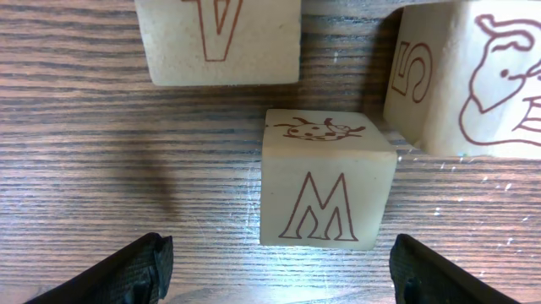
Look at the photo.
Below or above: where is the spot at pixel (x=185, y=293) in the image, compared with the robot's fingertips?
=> below
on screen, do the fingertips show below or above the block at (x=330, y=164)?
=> below
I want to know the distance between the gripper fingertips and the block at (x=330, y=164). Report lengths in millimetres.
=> 47
